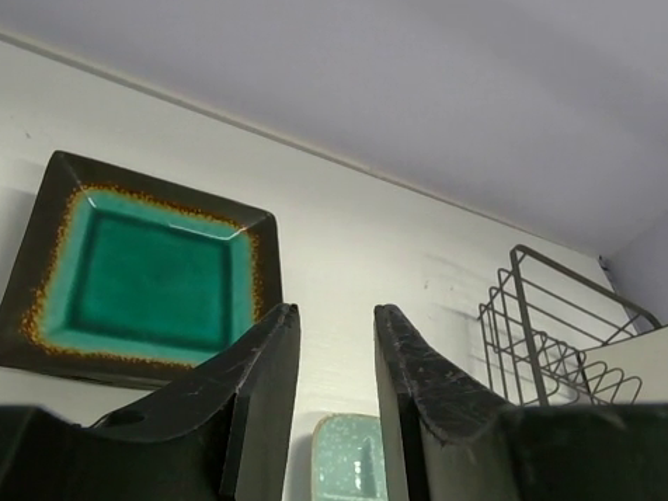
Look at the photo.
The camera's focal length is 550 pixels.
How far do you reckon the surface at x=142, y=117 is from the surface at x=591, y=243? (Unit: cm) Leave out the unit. 81.4
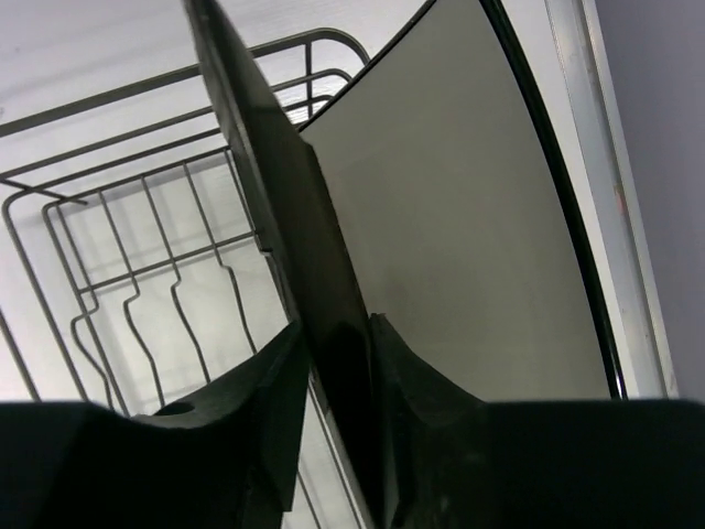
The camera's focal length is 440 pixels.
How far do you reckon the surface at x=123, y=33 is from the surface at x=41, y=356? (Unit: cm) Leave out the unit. 24.8
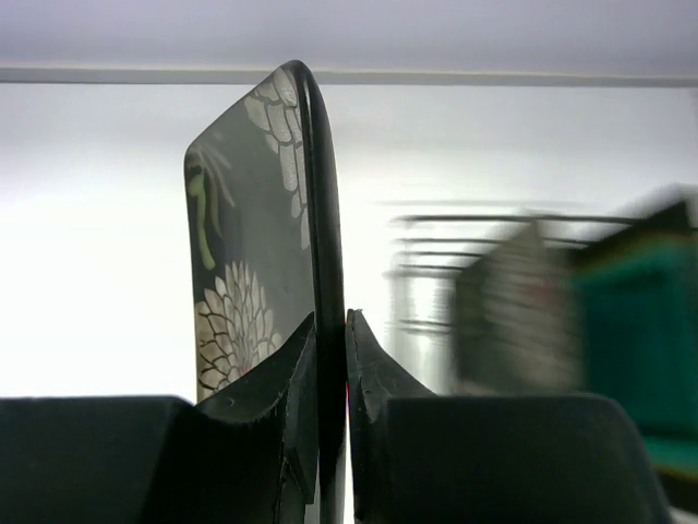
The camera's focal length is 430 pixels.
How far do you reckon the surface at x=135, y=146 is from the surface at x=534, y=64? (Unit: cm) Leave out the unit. 53.7
